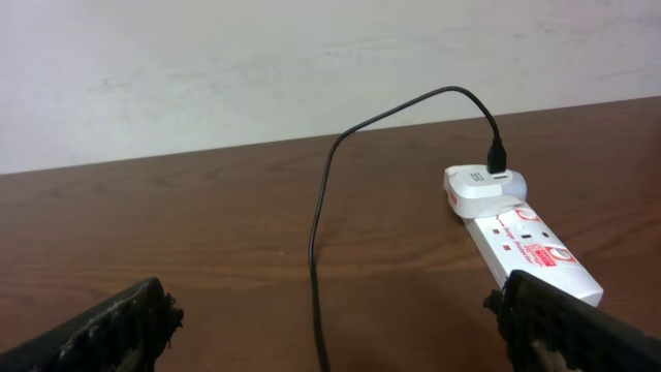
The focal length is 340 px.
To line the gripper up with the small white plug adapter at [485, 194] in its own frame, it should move 149 mm right and 70 mm down.
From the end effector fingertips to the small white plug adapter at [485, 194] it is 270 mm.
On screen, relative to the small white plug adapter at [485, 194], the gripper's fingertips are lower.
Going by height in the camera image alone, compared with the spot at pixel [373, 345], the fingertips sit higher.
